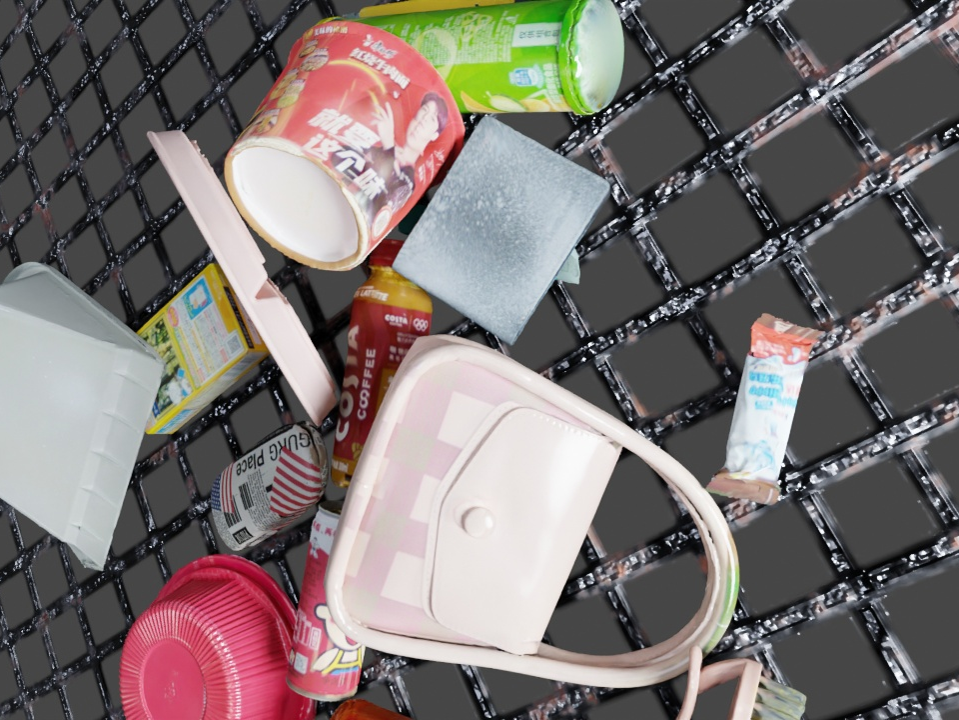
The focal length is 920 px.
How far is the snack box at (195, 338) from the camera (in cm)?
77.8
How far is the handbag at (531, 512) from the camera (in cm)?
55.3
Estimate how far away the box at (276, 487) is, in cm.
69.9
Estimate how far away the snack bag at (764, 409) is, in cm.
51.0
